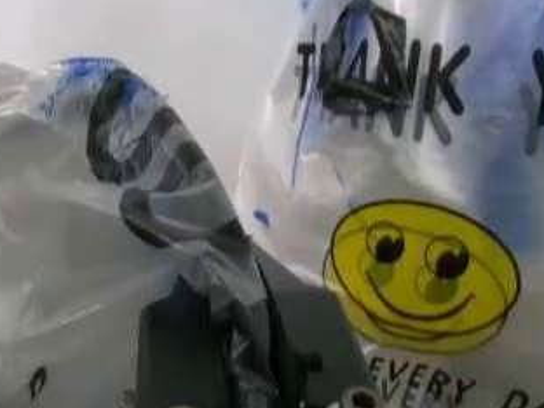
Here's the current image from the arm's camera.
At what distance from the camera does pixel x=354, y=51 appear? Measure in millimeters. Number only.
377

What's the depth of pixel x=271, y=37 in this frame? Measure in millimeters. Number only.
451

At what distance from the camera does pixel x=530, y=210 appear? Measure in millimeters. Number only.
345

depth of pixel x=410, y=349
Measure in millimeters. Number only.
370

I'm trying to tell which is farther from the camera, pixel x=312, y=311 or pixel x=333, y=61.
pixel x=333, y=61

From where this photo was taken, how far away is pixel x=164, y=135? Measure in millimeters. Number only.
133

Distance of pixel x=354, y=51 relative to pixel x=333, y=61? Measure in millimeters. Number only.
16

